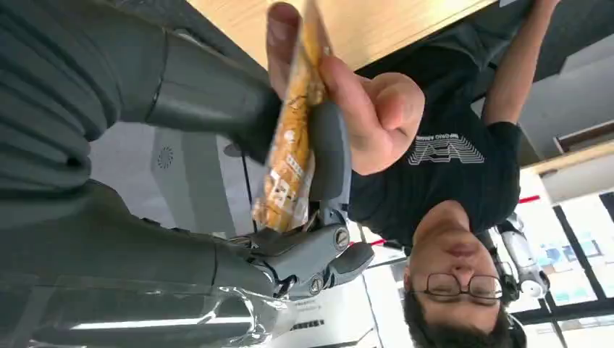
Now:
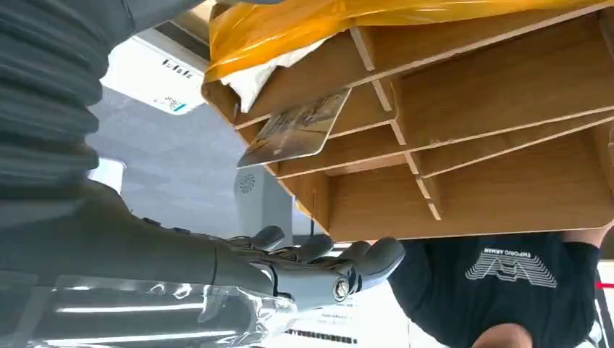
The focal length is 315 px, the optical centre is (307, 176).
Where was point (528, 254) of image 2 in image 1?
[456, 135]
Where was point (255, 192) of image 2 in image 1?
[176, 168]
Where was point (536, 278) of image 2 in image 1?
[465, 157]
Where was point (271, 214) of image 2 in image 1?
[198, 184]
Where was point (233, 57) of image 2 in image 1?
out of view
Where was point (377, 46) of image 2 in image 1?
out of view
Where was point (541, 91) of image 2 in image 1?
out of view
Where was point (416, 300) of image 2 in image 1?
[363, 204]
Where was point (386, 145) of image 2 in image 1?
out of view
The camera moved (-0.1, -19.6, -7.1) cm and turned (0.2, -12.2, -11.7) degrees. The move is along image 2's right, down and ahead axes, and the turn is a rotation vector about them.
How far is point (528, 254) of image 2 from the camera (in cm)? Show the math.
In image 1: (456, 135)
Lens distortion: small
Without the rotation = (456, 135) rotated by (-0.2, 12.2, 11.7) degrees = (555, 173)
Disparity in y = 173 - 254 = -81 px
Pixels from centre = 173 - 176 = -3 px
Depth = (focal length * move down - pixels from centre * move ahead) / disparity = (315 * (-19.6) - (-3) * (-7.1)) / (-81) = (-6174 - 21.3) / (-81) = -6195.3 / (-81) = 76.5 cm
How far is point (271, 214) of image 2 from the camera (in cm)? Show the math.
In image 1: (198, 184)
Lens distortion: small
Without the rotation = (198, 184) rotated by (-0.2, 12.2, 11.7) degrees = (269, 170)
Disparity in y = 170 - 214 = -44 px
Pixels from centre = 170 - 176 = -6 px
Depth = (focal length * move down - pixels from centre * move ahead) / disparity = (315 * (-19.6) - (-6) * (-7.1)) / (-44) = (-6174 - 42.6) / (-44) = -6216.6 / (-44) = 141.3 cm
